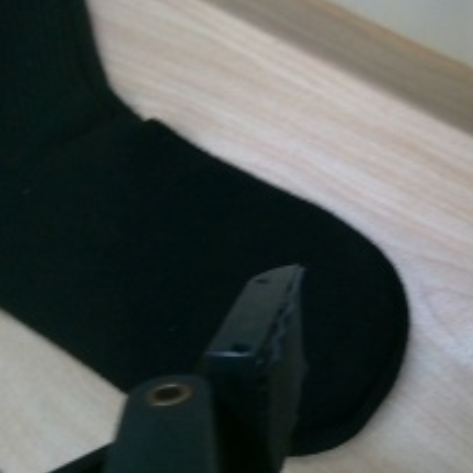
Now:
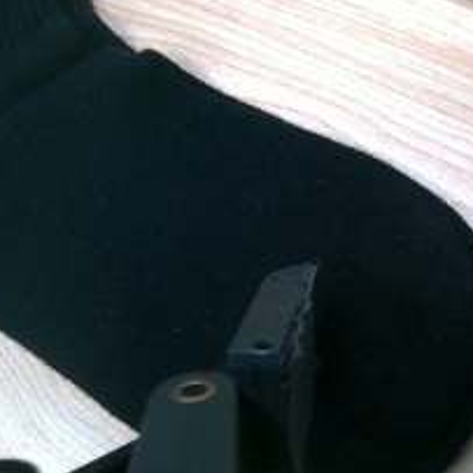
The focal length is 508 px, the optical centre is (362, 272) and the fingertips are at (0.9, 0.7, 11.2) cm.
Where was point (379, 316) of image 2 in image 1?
[321, 321]
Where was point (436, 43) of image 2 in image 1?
[371, 125]
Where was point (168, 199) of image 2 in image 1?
[166, 232]
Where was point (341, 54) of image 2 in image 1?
[300, 129]
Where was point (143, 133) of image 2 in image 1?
[147, 182]
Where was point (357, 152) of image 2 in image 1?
[310, 203]
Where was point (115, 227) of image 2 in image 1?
[123, 252]
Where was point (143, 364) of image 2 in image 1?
[145, 354]
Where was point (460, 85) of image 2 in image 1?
[386, 156]
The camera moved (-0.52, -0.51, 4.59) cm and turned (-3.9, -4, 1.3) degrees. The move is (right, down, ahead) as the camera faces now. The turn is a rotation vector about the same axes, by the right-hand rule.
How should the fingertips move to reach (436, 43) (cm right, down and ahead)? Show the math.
Same point in image 1: (371, 125)
Lens distortion: small
Without the rotation = (371, 125) rotated by (3.9, 4, -1.3) degrees = (403, 86)
Disparity in y = 86 − 43 = 43 px
Pixels from centre = 86 − 272 = -186 px
Depth = (focal length × move down − pixels from centre × move ahead) ÷ disparity = (508 × (-0.51) − (-186) × 4.59) ÷ 43 = (-259.08 − (-853.74)) ÷ 43 = 594.66 ÷ 43 = 13.8 cm
Right of the camera = (x − centre x) × depth ÷ focal length = (436 − 362) × 13.8 ÷ 508 = 2.0 cm
Down from the camera = (y − centre y) × depth ÷ focal length = (43 − 272) × 13.8 ÷ 508 = -6.2 cm
From the fingertips = (right, down, depth) − fingertips = (2.0, -6.2, 13.8) − (0.9, 0.7, 11.2) = (1.1, -6.9, 2.6) cm
Between the fingers? no
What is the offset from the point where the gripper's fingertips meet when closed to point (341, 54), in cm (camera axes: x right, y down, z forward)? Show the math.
Same point in image 1: (300, 129)
Lens distortion: small
Without the rotation = (300, 129) rotated by (3.9, 4, -1.3) degrees = (331, 93)
Disparity in y = 93 − 54 = 39 px
Pixels from centre = 93 − 272 = -179 px
Depth = (focal length × move down − pixels from centre × move ahead) ÷ disparity = (508 × (-0.51) − (-179) × 4.59) ÷ 39 = (-259.08 − (-821.61)) ÷ 39 = 562.53 ÷ 39 = 14.4 cm
Right of the camera = (x − centre x) × depth ÷ focal length = (341 − 362) × 14.4 ÷ 508 = -0.6 cm
Down from the camera = (y − centre y) × depth ÷ focal length = (54 − 272) × 14.4 ÷ 508 = -6.2 cm
From the fingertips = (right, down, depth) − fingertips = (-0.6, -6.2, 14.4) − (0.9, 0.7, 11.2) = (-1.5, -6.9, 3.2) cm
Between the fingers? no
